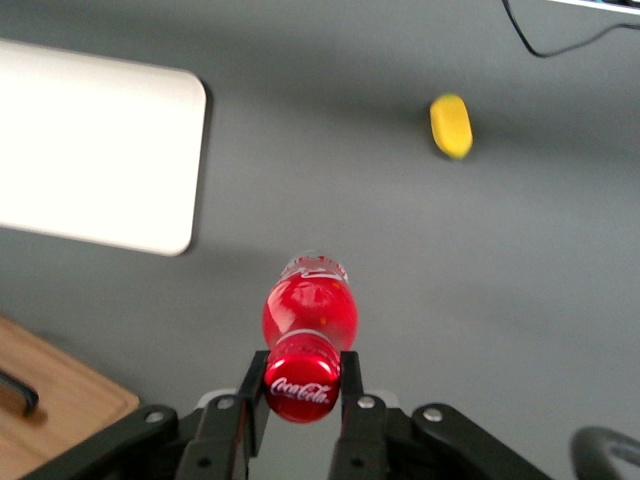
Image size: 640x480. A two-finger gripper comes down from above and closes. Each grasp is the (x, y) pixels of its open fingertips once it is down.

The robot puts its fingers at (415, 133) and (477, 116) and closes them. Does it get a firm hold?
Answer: Yes

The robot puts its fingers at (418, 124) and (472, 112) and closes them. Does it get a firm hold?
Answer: Yes

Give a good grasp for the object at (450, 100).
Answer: [[437, 157], [460, 95]]

